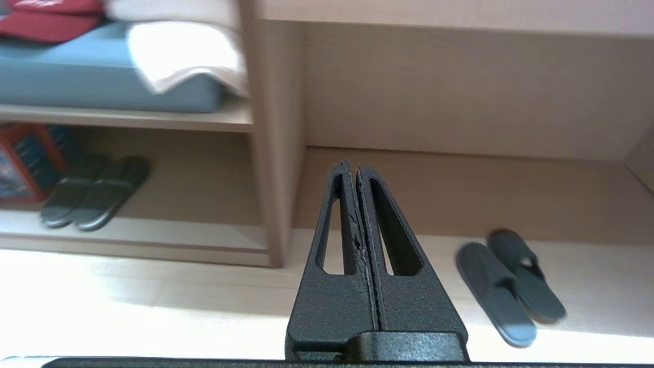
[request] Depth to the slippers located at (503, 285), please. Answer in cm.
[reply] Approximately 80.0 cm
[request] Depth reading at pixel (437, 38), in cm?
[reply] Approximately 94.7 cm
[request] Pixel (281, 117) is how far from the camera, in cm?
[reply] Approximately 65.6 cm
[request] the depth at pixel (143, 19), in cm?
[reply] Approximately 58.6 cm
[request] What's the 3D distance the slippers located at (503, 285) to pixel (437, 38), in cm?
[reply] Approximately 69.5 cm
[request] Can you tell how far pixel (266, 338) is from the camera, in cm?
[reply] Approximately 72.3 cm
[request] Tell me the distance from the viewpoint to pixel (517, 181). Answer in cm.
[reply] Approximately 110.1 cm
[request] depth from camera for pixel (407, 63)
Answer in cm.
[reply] Approximately 100.5 cm
